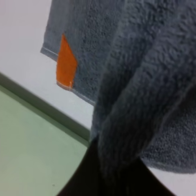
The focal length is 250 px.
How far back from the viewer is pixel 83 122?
0.816 ft

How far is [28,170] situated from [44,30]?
0.178m

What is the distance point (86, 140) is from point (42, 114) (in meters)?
0.056

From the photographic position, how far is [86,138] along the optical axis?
253 mm

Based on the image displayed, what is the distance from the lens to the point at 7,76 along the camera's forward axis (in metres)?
0.271

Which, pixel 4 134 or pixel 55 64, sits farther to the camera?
pixel 4 134

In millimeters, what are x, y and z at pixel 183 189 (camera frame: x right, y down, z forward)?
(78, 83, 227)

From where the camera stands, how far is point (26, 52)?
250 millimetres

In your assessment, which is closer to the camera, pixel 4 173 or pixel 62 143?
pixel 62 143

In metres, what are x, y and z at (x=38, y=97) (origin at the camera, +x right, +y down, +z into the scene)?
(-0.063, -0.001, 0.262)

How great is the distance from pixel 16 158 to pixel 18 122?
0.180ft

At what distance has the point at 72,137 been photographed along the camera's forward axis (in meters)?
0.261

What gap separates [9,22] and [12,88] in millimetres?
70

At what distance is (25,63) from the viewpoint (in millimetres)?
255

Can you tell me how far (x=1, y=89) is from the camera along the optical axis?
0.283m

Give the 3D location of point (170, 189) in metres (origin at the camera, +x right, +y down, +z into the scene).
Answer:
(0.067, 0.085, 0.234)

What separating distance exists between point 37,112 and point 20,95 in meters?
0.026

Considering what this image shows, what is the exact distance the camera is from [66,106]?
0.824 feet

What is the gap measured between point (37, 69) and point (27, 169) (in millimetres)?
135

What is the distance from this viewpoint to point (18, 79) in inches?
10.49

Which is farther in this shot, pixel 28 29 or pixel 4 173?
pixel 4 173
